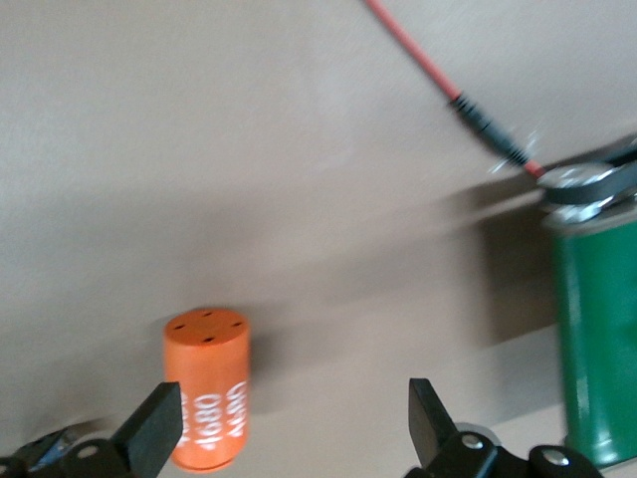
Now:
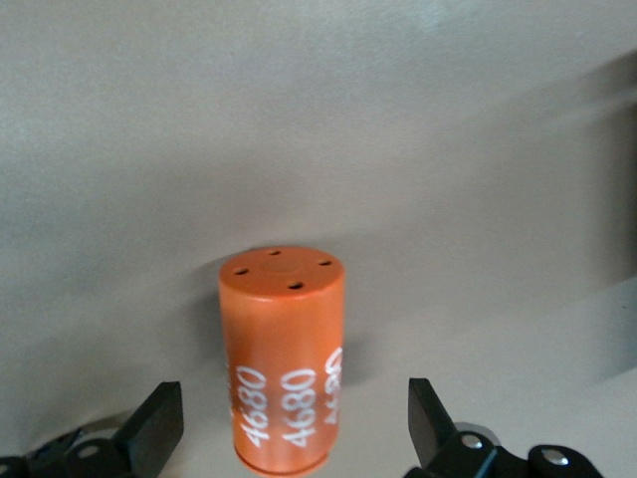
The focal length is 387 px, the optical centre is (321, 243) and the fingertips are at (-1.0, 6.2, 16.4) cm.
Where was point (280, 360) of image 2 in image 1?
[197, 388]
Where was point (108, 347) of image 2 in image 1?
[91, 370]
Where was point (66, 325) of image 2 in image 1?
[64, 353]
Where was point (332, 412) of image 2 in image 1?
[236, 427]
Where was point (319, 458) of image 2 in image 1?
[224, 460]
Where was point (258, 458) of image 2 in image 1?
[183, 456]
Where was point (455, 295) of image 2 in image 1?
[347, 349]
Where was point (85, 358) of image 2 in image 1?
[74, 377]
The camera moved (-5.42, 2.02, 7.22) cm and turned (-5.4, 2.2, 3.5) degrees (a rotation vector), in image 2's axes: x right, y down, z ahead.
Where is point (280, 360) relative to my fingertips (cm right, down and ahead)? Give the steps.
In image 1: (197, 388)
Lens distortion: small
Without the rotation = (197, 388) rotated by (5.4, -2.2, -3.5) degrees = (192, 357)
Parallax in x = 192 - 280 = -88 px
Pixels from centre = 192 - 321 = -129 px
Depth = (focal length * move right - pixels from centre * move ahead) / parallax = (387 * (-5.42) - (-129) * 7.22) / (-88) = (-2097.54 - (-931.38)) / (-88) = -1166.16 / (-88) = 13.3 cm
Right of the camera = (x - centre x) * depth / focal length = (280 - 321) * 13.3 / 387 = -1.4 cm
Down from the camera = (y - centre y) * depth / focal length = (360 - 243) * 13.3 / 387 = 4.0 cm
From the fingertips = (right, down, depth) - fingertips = (-1.4, 4.0, 13.3) - (-1.0, 6.2, 16.4) = (-0.4, -2.2, -3.1) cm
Is that point where the fingertips would close? no
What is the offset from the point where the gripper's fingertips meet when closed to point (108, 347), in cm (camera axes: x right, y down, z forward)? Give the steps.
In image 1: (91, 370)
Lens distortion: small
Without the rotation = (91, 370) rotated by (5.4, -2.2, -3.5) degrees = (84, 347)
Parallax in x = 84 - 108 = -24 px
Pixels from centre = 84 - 321 = -237 px
Depth = (focal length * move right - pixels from centre * move ahead) / parallax = (387 * (-5.42) - (-237) * 7.22) / (-24) = (-2097.54 - (-1711.14)) / (-24) = -386.4 / (-24) = 16.1 cm
Right of the camera = (x - centre x) * depth / focal length = (108 - 321) * 16.1 / 387 = -8.9 cm
Down from the camera = (y - centre y) * depth / focal length = (347 - 243) * 16.1 / 387 = 4.3 cm
From the fingertips = (right, down, depth) - fingertips = (-8.9, 4.3, 16.1) - (-1.0, 6.2, 16.4) = (-7.9, -1.9, -0.3) cm
Is that point where the fingertips would close? no
